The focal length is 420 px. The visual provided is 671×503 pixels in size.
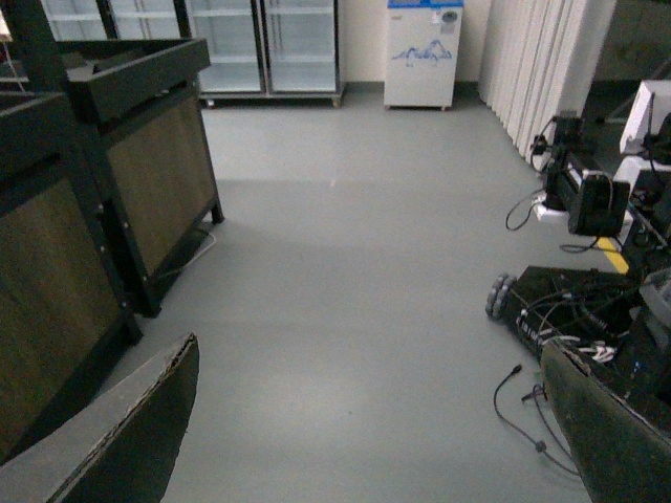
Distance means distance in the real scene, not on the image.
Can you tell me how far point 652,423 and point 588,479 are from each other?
22 mm

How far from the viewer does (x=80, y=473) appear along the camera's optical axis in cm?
6.1

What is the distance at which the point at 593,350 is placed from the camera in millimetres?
955

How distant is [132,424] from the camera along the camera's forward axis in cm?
7.2

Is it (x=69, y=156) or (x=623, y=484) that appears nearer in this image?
(x=623, y=484)

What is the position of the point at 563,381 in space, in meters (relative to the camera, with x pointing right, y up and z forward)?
(0.050, -0.028, 0.091)

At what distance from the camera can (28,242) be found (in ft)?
2.86

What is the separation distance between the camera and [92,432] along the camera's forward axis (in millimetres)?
68

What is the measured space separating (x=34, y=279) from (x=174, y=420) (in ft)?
3.30

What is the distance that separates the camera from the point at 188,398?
93 mm

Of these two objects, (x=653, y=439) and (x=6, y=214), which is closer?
(x=653, y=439)

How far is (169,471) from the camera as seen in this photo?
0.285ft

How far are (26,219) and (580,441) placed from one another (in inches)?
41.49

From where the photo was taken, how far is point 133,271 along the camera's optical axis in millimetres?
1216

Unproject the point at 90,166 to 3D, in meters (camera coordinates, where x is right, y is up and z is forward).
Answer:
(-0.619, 0.229, 1.045)

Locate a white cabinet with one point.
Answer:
(421,53)

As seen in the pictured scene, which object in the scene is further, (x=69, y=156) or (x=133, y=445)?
(x=69, y=156)

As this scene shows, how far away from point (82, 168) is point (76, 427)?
3.730ft
